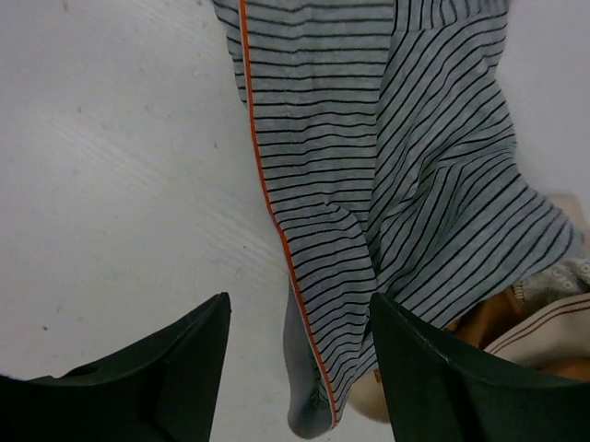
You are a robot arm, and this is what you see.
the point at (417, 166) observed depth:
191 millimeters
viewer distance to the point at (278, 343):
246 millimeters
foreground pick, the point at (393, 333) vs the point at (260, 270):
The point at (393, 333)
depth at the point at (177, 196):
219 millimeters
distant one of the point at (550, 33), the point at (3, 323):
The point at (3, 323)
